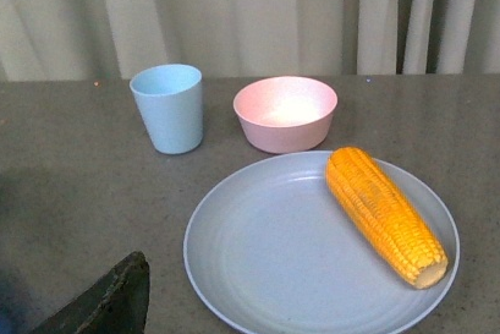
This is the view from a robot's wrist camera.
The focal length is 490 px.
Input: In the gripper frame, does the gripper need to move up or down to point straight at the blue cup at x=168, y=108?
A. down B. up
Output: A. down
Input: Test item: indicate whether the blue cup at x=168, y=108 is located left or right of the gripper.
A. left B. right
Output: A. left
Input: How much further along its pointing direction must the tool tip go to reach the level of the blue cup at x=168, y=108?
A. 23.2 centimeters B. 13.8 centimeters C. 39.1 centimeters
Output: C. 39.1 centimeters
